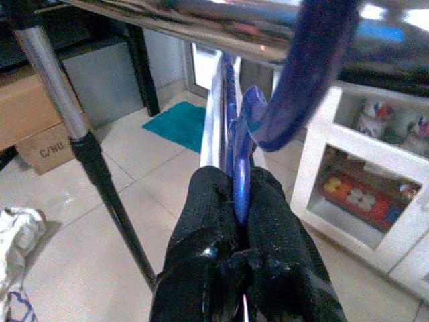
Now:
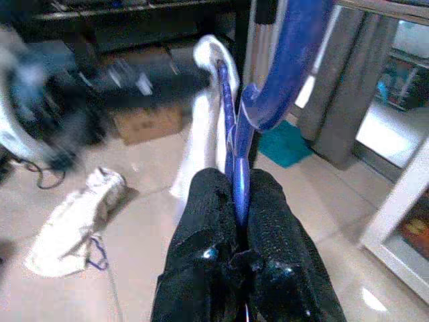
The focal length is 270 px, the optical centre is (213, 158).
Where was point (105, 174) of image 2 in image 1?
[13, 215]
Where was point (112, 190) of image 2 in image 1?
[22, 232]
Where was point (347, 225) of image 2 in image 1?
hidden
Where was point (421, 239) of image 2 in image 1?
[338, 194]
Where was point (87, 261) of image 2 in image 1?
[8, 321]
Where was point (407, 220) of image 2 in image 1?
[321, 179]
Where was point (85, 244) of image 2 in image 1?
[3, 302]
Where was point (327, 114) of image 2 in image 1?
hidden
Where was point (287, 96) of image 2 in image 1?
on the gripper
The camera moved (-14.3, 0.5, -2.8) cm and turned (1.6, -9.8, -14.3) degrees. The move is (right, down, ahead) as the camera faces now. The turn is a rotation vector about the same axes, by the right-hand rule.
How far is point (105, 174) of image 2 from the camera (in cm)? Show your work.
In image 1: (13, 215)
Lens distortion: small
Corrected for the turn = (13, 215) rotated by (-1.6, 9.8, 14.3) degrees = (69, 176)
Parallax in x = 69 - 105 = -36 px
Pixels from centre = 69 - 213 = -144 px
Depth = (focal length × move right - pixels from centre × move ahead) / parallax = (270 × (-14.3) - (-144) × (-2.8)) / (-36) = (-3861 - 403.2) / (-36) = -4264.2 / (-36) = 118.4 cm
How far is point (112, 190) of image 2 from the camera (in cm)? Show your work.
In image 1: (22, 232)
Lens distortion: small
Corrected for the turn = (22, 232) rotated by (-1.6, 9.8, 14.3) degrees = (72, 193)
Parallax in x = 72 - 112 = -40 px
Pixels from centre = 72 - 213 = -141 px
Depth = (focal length × move right - pixels from centre × move ahead) / parallax = (270 × (-14.3) - (-141) × (-2.8)) / (-40) = (-3861 - 394.8) / (-40) = -4255.8 / (-40) = 106.4 cm
